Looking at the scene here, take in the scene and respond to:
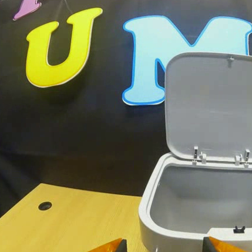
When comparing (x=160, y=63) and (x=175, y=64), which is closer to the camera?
(x=175, y=64)

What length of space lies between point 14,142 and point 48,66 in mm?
359

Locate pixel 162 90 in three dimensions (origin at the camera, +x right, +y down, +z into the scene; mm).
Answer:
(86, -101, 457)

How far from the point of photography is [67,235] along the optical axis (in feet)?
1.388

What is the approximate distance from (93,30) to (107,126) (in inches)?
13.53

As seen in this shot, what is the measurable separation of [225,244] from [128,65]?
19.10 inches

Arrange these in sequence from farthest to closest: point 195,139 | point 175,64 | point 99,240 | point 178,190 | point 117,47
point 117,47, point 99,240, point 178,190, point 195,139, point 175,64

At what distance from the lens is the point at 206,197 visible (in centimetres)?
29.7

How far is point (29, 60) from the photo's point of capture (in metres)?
0.565

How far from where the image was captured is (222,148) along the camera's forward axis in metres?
0.269

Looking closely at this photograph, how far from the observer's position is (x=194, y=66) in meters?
0.240

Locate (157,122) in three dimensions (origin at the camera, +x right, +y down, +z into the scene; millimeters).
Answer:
(83, -13, 492)

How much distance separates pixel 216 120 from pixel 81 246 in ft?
1.491

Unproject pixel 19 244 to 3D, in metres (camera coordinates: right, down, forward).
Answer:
(-0.336, 0.348, 0.374)

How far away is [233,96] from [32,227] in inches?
25.07

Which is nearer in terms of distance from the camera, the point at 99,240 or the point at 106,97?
the point at 99,240

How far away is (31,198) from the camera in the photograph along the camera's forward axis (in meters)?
0.620

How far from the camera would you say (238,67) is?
219mm

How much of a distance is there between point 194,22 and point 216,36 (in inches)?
2.97

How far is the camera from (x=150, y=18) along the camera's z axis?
442 millimetres

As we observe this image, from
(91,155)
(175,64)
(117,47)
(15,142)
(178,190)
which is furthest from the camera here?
(15,142)

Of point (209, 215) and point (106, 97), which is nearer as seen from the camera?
point (209, 215)

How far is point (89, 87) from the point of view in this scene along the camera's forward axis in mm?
533
